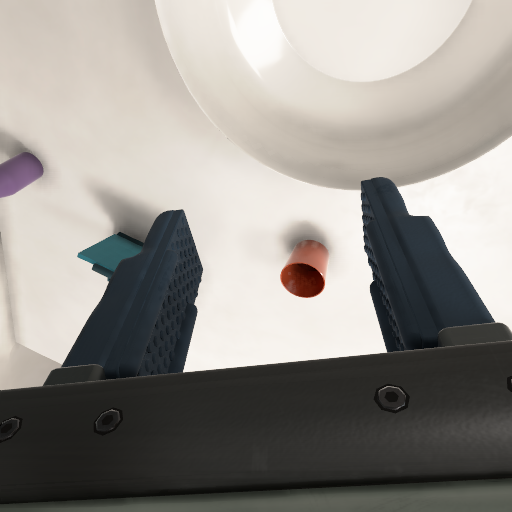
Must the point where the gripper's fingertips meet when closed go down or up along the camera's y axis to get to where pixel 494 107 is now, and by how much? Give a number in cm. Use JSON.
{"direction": "up", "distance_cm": 15.3}

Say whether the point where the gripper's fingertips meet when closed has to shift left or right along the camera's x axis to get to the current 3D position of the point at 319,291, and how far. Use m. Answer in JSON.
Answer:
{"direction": "right", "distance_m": 0.099}

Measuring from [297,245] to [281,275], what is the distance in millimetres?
66

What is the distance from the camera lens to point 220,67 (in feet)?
1.745

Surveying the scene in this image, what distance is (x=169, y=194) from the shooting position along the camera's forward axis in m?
0.763

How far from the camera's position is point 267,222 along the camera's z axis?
0.733 meters

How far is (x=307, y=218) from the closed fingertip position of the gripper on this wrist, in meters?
0.558

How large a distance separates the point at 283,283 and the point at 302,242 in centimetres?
8.0

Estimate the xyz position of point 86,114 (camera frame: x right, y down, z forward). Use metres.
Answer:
(-0.292, -0.244, 0.715)

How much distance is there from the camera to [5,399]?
0.073 m

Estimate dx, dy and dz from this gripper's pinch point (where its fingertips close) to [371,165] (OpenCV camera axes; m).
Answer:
(0.140, -0.105, 0.374)

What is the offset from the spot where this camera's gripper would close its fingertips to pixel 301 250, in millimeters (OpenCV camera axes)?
(69, 1, 546)

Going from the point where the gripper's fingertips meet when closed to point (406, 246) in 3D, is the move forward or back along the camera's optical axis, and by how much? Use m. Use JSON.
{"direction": "back", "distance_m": 0.050}

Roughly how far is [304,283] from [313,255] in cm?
6.9

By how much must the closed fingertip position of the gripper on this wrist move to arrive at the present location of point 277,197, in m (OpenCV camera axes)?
(0.029, -0.088, 0.544)

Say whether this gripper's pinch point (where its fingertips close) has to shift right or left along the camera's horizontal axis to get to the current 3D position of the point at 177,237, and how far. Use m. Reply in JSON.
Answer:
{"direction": "left", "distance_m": 0.034}

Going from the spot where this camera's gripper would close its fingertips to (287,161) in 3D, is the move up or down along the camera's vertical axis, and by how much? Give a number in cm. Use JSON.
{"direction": "up", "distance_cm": 11.3}

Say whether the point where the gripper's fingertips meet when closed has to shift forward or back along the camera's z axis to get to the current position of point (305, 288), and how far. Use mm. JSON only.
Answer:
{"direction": "forward", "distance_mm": 571}

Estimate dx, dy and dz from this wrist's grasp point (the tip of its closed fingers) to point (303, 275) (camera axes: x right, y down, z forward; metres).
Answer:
(0.078, 0.045, 0.594)

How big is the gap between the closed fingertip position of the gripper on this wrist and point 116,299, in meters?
0.066
